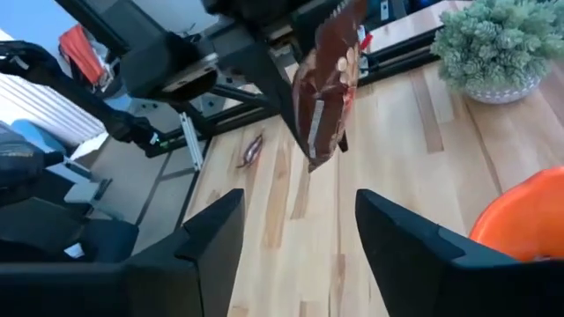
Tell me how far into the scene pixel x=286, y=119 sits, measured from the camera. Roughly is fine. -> 0.17 m
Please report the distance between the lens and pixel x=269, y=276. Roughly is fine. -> 0.45 m
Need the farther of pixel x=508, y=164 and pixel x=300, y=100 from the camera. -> pixel x=508, y=164
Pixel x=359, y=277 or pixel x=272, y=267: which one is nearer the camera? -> pixel x=359, y=277
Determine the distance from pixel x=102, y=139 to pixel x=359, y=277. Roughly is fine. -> 4.97 m
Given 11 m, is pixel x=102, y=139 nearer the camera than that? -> yep
